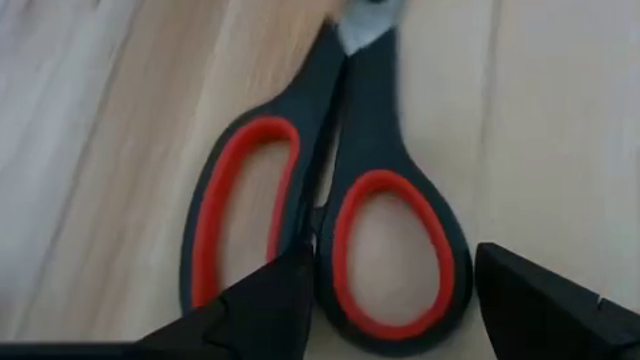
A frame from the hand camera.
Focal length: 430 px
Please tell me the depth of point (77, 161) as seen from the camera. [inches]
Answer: approx. 6 in
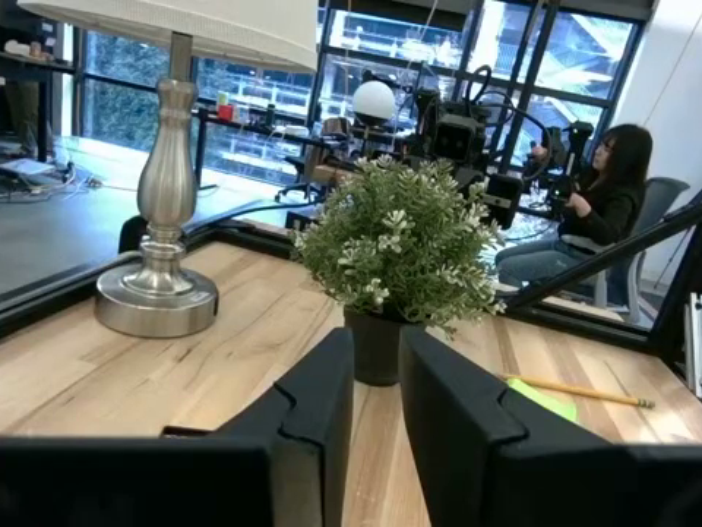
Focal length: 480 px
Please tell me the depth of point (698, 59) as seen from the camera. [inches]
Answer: approx. 141 in
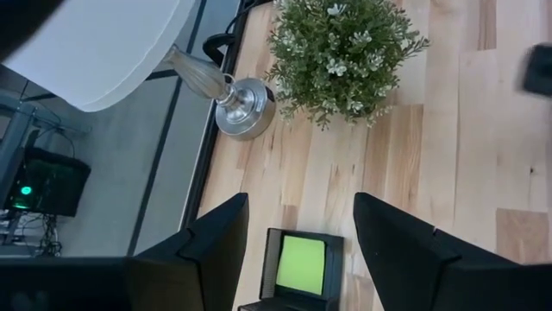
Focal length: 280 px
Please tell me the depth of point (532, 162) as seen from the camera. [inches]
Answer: approx. 13 in
